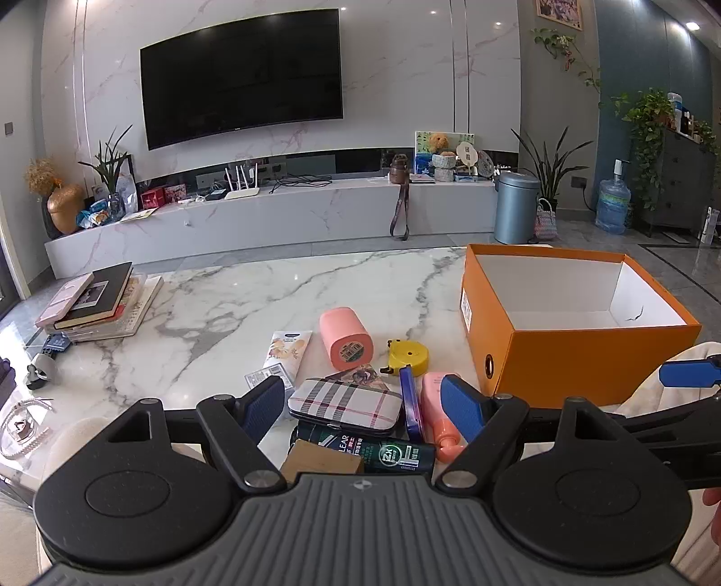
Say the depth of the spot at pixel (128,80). roughly 141 centimeters
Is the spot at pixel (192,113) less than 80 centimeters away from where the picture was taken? no
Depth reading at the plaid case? roughly 31 centimeters
